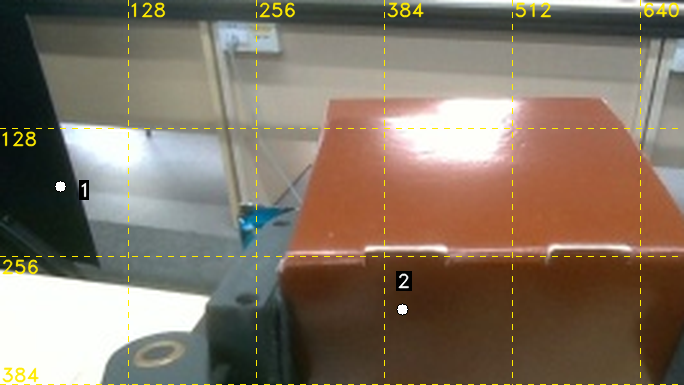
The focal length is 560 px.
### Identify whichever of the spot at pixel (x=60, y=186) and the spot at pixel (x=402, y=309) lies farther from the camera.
the spot at pixel (x=60, y=186)

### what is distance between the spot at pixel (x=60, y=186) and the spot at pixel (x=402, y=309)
~150 centimeters

